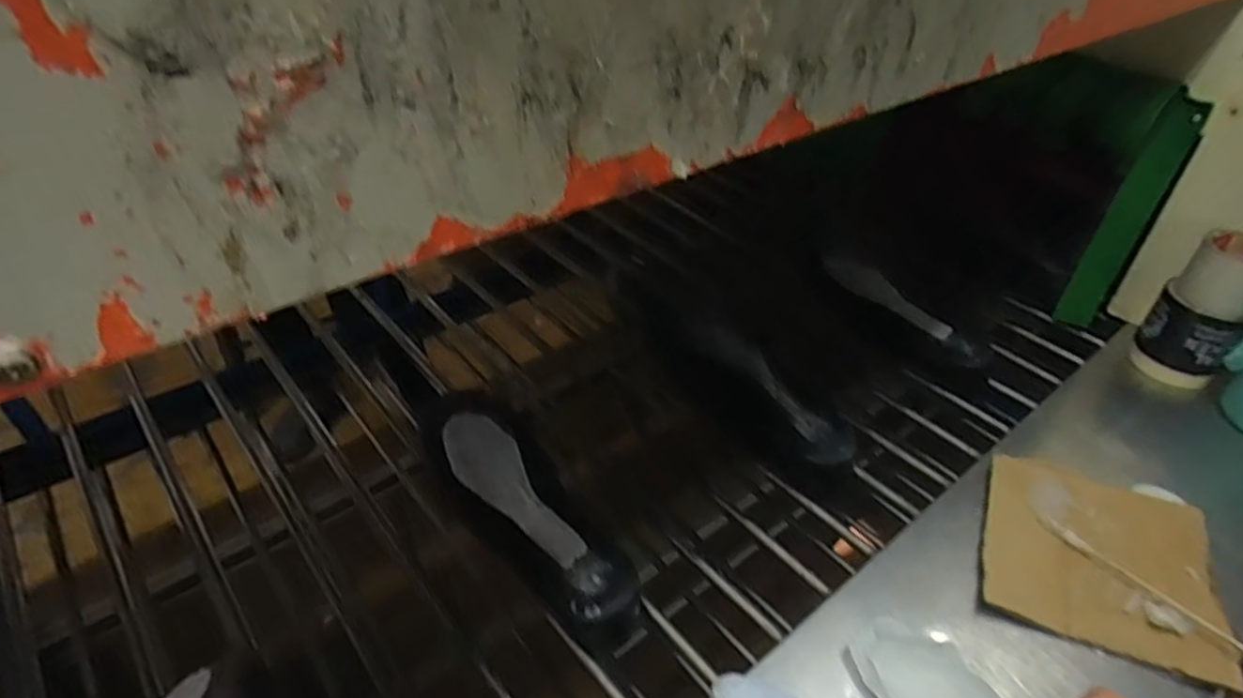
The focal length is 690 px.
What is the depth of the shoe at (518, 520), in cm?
58.8
